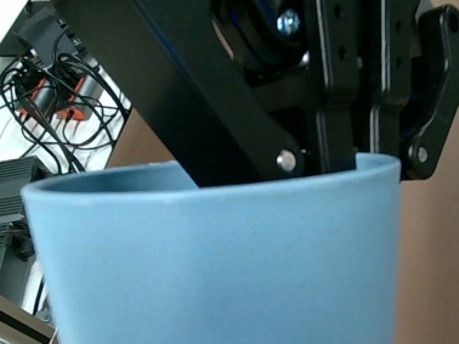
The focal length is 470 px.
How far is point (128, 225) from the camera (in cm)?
7.3
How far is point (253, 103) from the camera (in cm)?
10.0
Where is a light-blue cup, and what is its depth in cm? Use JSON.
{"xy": [224, 314], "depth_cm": 7.8}
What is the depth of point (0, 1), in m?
1.061
